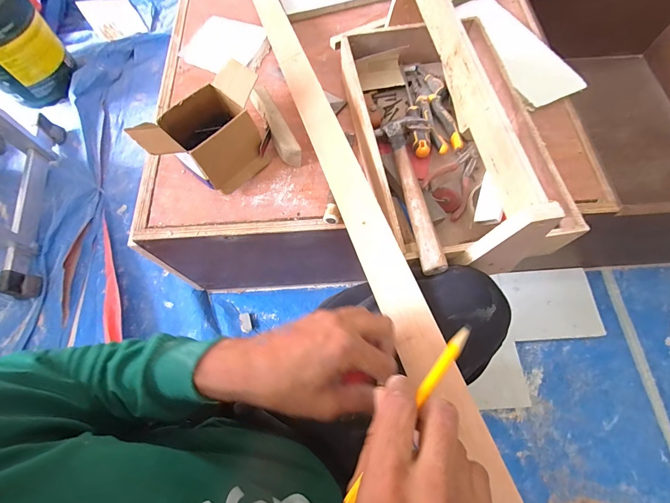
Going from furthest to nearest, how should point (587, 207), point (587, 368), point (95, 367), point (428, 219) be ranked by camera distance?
point (587, 368), point (587, 207), point (428, 219), point (95, 367)

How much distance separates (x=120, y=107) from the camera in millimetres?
1082

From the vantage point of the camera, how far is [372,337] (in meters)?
0.295

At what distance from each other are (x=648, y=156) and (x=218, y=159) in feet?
4.064

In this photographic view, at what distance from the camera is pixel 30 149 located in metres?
0.919

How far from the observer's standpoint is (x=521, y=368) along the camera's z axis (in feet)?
2.469

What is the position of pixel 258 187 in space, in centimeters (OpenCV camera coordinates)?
(-14.0, -11.6, 58.0)

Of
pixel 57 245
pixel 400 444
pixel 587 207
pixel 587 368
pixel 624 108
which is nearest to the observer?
pixel 400 444

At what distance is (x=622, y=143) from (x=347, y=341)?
122.3cm

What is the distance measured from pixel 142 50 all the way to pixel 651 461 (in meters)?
1.845

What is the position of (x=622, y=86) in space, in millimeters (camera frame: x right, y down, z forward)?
(918, -527, 1017)

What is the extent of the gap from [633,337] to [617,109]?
722 mm

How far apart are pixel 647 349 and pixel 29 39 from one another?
1866 mm

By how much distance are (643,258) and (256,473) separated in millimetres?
1043

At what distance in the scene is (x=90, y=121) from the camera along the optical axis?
1036 millimetres

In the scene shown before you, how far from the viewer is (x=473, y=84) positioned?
40.8 cm

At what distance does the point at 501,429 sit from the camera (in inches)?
28.12

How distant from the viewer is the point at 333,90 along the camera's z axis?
2.143 feet

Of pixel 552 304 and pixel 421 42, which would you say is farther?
pixel 552 304

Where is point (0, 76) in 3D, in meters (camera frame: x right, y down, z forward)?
(-0.986, -0.516, 0.937)

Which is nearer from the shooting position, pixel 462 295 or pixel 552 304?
pixel 462 295

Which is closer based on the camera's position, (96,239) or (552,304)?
(552,304)

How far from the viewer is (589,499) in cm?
66.6
